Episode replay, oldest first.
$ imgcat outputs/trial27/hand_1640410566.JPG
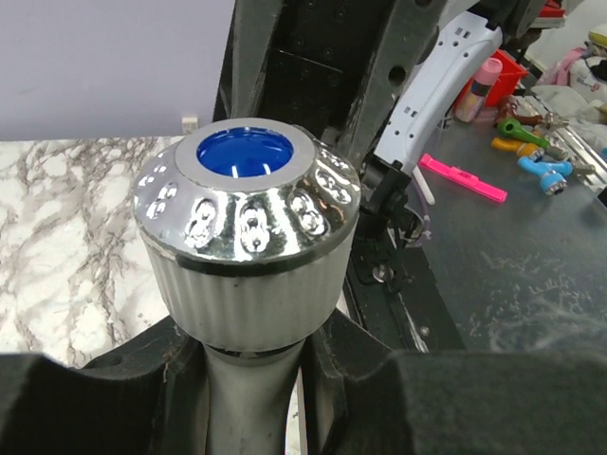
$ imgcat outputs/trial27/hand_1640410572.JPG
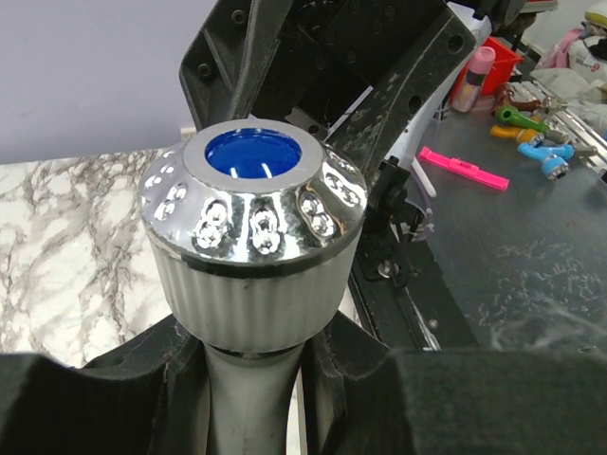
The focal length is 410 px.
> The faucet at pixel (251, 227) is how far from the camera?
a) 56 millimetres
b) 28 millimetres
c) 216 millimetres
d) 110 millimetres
a
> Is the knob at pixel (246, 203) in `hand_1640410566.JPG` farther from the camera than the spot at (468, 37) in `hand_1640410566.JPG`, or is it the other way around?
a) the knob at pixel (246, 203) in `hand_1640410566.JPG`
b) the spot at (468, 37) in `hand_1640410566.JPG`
b
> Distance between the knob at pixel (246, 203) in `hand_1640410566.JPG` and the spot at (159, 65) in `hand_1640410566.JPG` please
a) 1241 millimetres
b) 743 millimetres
b
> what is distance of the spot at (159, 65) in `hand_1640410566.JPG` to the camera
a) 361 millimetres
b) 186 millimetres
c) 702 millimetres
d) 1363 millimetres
c
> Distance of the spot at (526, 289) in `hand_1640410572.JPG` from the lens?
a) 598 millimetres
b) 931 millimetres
a
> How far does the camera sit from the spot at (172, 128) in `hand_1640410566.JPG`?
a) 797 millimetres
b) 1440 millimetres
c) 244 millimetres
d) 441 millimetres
a
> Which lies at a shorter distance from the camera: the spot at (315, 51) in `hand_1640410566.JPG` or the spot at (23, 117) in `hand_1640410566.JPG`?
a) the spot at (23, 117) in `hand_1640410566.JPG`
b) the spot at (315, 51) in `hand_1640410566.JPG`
b
